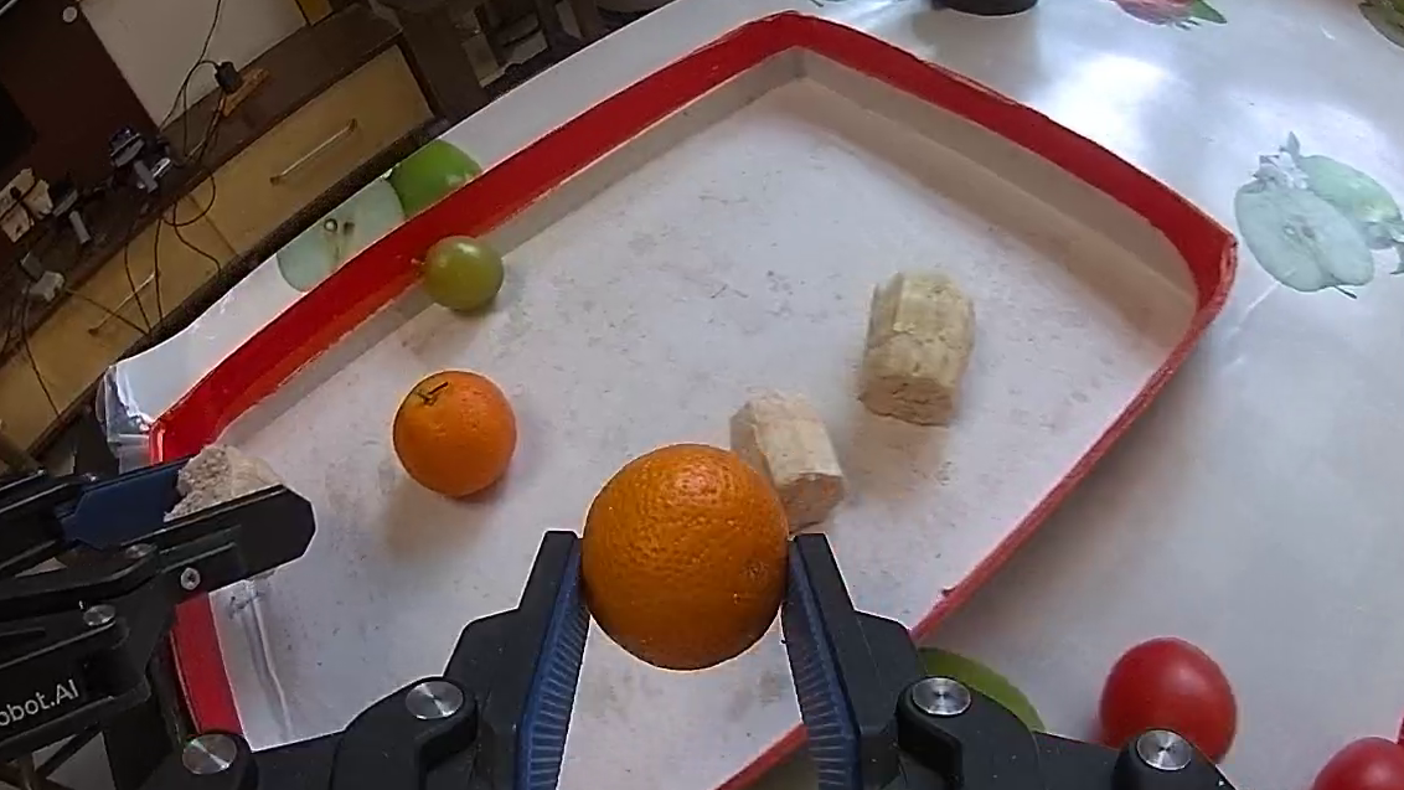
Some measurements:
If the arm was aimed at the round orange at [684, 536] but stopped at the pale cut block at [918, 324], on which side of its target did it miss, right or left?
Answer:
right
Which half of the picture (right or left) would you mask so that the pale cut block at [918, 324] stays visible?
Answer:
left
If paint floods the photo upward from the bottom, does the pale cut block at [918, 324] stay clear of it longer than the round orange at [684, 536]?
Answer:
yes
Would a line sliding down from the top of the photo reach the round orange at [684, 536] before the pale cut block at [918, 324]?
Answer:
no
